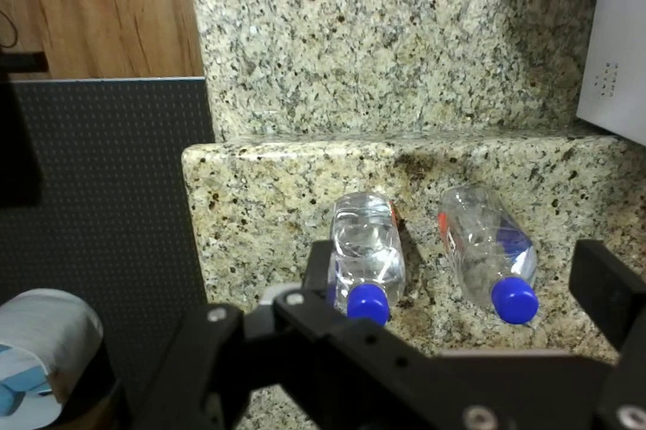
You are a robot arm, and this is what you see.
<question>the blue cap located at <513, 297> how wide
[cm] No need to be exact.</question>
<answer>3 centimeters, roughly.</answer>
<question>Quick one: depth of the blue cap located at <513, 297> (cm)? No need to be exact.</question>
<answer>Depth: 31 centimeters.</answer>
